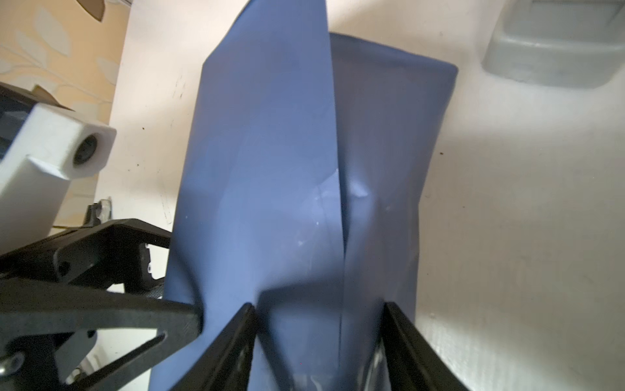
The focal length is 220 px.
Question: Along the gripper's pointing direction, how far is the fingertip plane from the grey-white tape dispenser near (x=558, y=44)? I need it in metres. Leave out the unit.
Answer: 0.044

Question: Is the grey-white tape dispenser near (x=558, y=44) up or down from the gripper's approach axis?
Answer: up

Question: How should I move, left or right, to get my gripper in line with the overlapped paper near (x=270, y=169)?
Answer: left

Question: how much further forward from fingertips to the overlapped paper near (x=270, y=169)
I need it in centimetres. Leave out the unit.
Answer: 2.2

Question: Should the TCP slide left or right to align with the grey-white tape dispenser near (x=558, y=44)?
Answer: right

